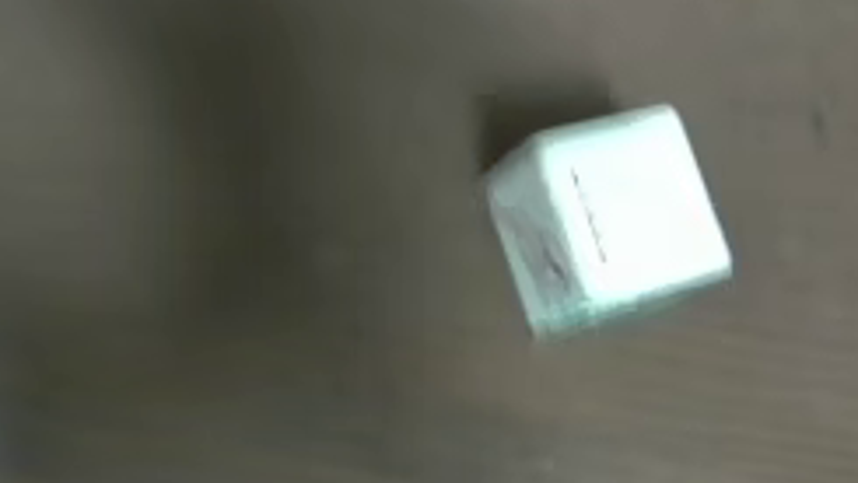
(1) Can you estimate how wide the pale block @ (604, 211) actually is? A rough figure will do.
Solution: 4 centimetres
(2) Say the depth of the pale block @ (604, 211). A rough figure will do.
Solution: 20 centimetres
